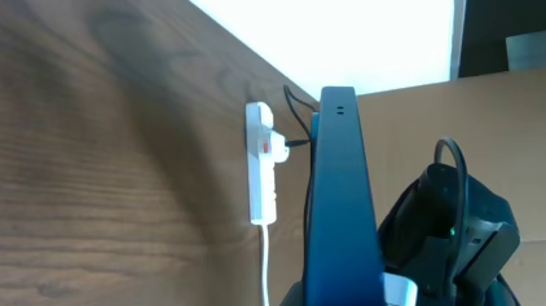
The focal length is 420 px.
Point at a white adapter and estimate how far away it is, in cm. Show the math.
Position in the image: (267, 150)
Opposite edges: (265, 104), (271, 223)
Size in the image = sqrt((271 - 265)**2 + (223 - 104)**2) = 119 px
Real size ~ 20.5 cm
Depth = focal length * real size / size in the image = 420 * 20.5 / 119 = 72.4 cm
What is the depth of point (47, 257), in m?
0.331
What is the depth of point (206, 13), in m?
0.626
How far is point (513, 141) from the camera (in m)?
0.970
